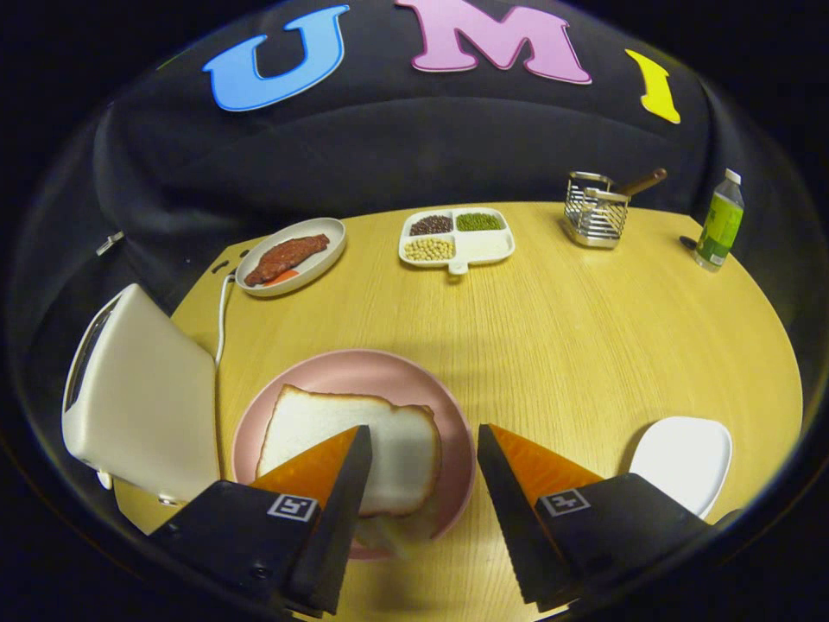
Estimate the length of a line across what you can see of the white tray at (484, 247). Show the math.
Physical size ≈ 16.1 cm
Edges: (398, 245), (513, 238)
Size in the image = sqrt((513 - 398)^2 + (245 - 238)^2) = 115 px
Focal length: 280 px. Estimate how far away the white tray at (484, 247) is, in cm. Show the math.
Depth = focal length * physical size / size in the image = 280 * 16.1 / 115 = 39.2 cm
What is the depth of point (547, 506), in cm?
6.4
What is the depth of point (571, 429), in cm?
19.2
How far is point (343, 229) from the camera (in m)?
0.423
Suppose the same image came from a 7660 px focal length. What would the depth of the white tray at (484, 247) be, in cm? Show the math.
Depth = focal length * physical size / size in the image = 7660 * 16.1 / 115 = 1072.4 cm
